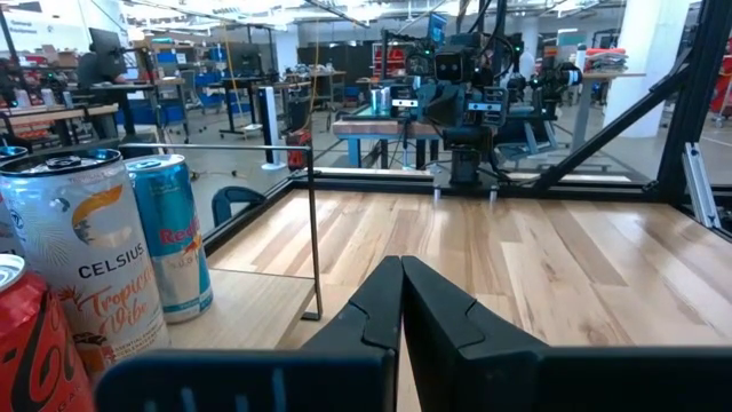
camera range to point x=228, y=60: 458.9 centimetres
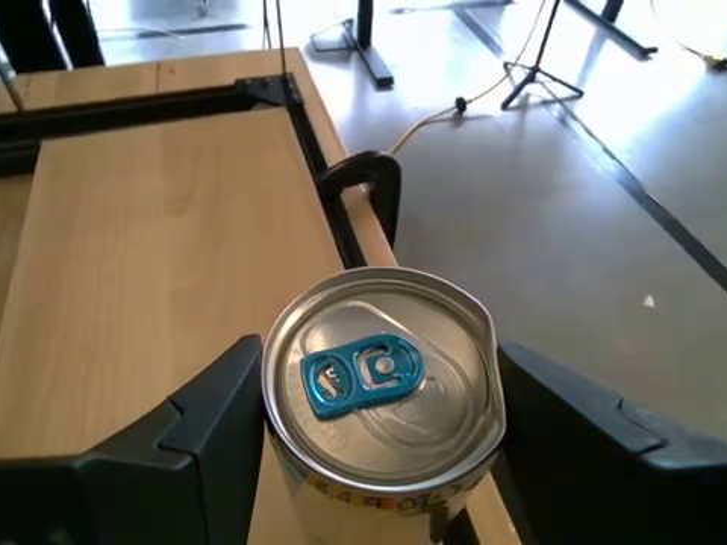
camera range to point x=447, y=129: 202.5 centimetres
